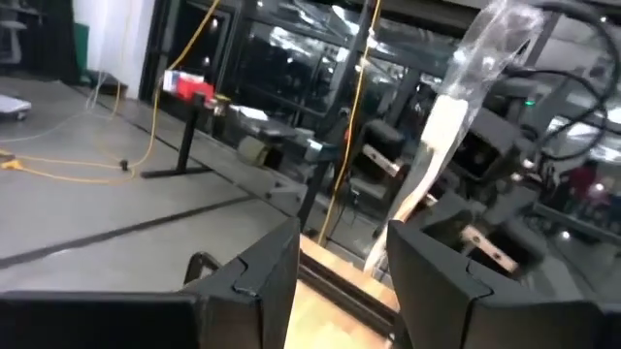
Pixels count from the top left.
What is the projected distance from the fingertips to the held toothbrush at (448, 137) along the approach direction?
Approximately 7.6 cm.
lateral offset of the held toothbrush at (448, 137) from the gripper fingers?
Right 6.5 cm.
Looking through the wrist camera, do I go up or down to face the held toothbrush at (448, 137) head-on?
Up.
